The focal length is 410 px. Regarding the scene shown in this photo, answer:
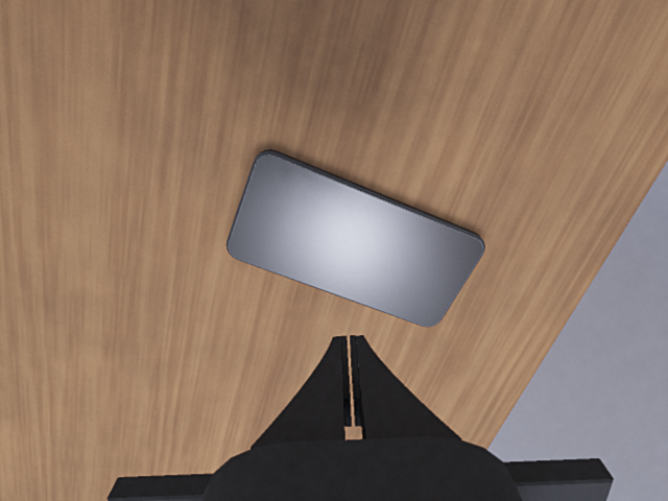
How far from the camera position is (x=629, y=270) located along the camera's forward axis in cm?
101.9

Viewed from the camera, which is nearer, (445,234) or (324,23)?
(324,23)

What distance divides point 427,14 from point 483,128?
64 mm

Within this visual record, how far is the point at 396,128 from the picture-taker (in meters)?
0.220

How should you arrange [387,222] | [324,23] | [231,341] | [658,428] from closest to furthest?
[324,23]
[387,222]
[231,341]
[658,428]

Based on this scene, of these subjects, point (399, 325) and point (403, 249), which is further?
point (399, 325)

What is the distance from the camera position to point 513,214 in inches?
9.47

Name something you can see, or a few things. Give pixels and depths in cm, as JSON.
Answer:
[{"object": "phone", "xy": [351, 240], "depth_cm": 23.8}]

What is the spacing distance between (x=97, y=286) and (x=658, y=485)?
1817 millimetres

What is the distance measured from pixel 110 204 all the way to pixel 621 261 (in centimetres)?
114.1

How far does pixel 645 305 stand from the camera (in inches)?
41.79

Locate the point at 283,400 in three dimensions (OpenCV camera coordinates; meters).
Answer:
(-0.037, 0.111, 0.301)

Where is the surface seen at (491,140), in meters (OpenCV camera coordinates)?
(0.086, -0.060, 0.222)

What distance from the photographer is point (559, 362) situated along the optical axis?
3.742 ft

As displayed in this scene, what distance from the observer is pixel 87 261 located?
253mm

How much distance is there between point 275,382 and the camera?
0.965 feet

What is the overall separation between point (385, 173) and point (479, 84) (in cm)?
6.6

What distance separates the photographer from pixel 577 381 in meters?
1.169
